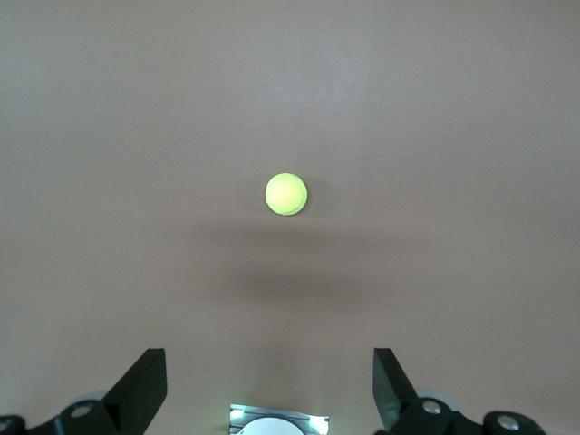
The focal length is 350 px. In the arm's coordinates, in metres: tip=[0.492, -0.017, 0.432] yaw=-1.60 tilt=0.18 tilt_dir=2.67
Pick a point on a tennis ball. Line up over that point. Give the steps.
Tennis ball: pixel (286, 194)
Spot straight below the gripper: (304, 199)
Error right in the image ≈ -0.026 m
Error up in the image ≈ 0.010 m
Image right, in the arm's axes = (cos(yaw), sin(yaw)) = (cos(-1.60), sin(-1.60)) = (-0.029, -1.000)
Image up, in the arm's axes = (-sin(yaw), cos(yaw)) = (1.000, -0.029)
Move = error right · image right + error up · image up = -0.026 · (-0.029, -1.000) + 0.010 · (1.000, -0.029) = (0.011, 0.026) m
Goal = tip + move = (0.492, -0.017) + (0.011, 0.026) = (0.503, 0.009) m
Distance to move = √(0.011² + 0.026²) = 0.028 m
Lined up already (within 0.02 m)? 0.028 ≥ 0.02, so no
